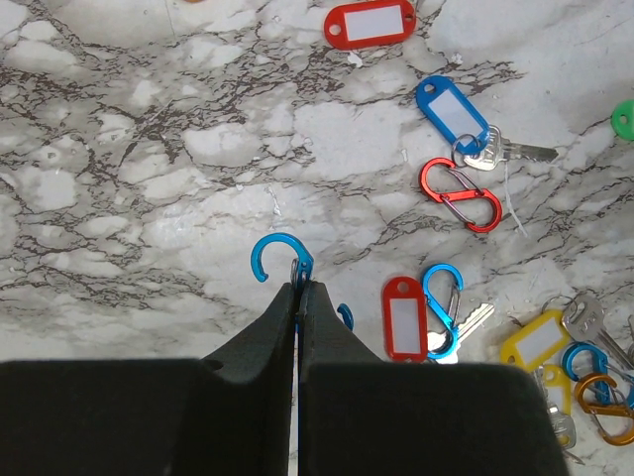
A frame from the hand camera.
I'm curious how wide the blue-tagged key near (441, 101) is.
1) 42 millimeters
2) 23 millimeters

2

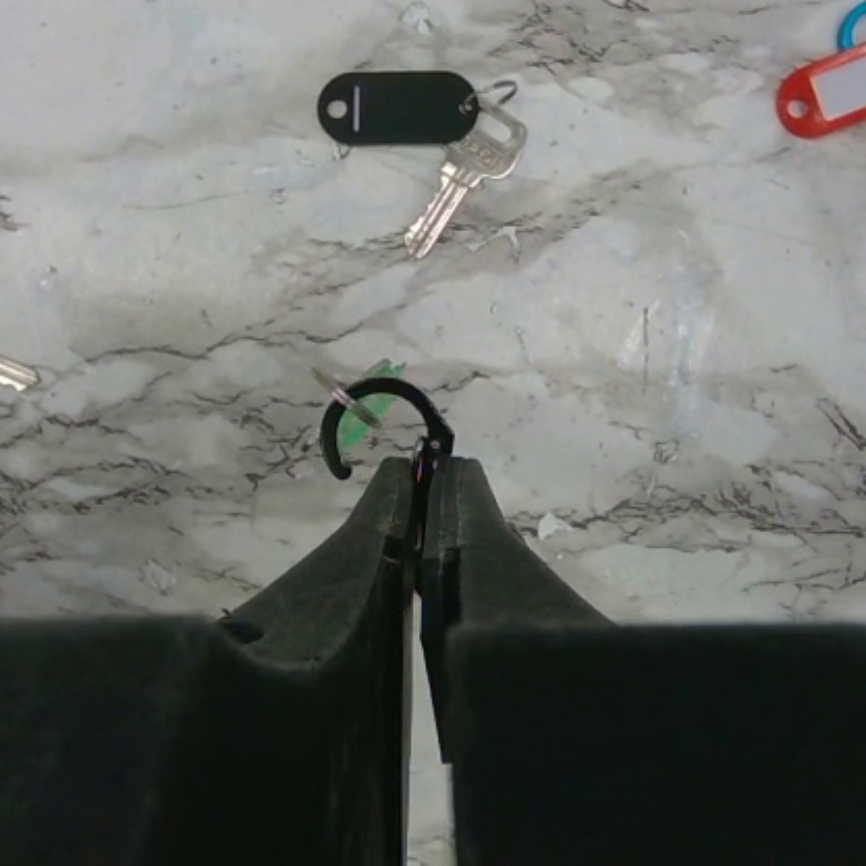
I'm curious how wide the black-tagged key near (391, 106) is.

22 millimeters

